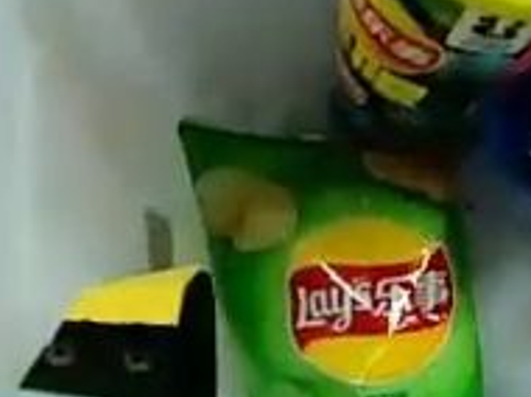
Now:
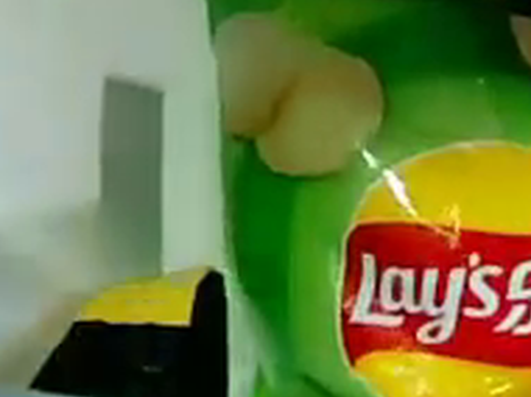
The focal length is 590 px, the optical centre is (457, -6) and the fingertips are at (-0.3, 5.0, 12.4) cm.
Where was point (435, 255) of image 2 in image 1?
[335, 281]
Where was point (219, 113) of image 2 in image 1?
[204, 225]
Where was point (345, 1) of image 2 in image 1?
[266, 153]
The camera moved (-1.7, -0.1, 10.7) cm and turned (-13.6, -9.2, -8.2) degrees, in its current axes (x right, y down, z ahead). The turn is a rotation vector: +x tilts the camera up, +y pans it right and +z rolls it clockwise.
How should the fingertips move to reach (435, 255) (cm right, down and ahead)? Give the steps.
Match in image 1: (335, 281)
Lens distortion: too large to triangulate
Estimated depth ≈ 10.5 cm
Right of the camera ≈ -0.4 cm
Down from the camera ≈ 5.0 cm
Offset = (right, down, depth) - fingertips = (-0.4, 5.0, 10.5) - (-0.3, 5.0, 12.4) = (-0.1, 0.0, -1.9) cm
If I closed now, would that point be between the fingertips? yes
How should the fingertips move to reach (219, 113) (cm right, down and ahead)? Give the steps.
Match in image 1: (204, 225)
Lens distortion: too large to triangulate
Estimated depth ≈ 13.8 cm
Right of the camera ≈ -6.0 cm
Down from the camera ≈ 3.0 cm
Offset = (right, down, depth) - fingertips = (-6.0, 3.0, 13.8) - (-0.3, 5.0, 12.4) = (-5.7, -2.0, 1.4) cm
If I closed now, would that point be between the fingertips? no
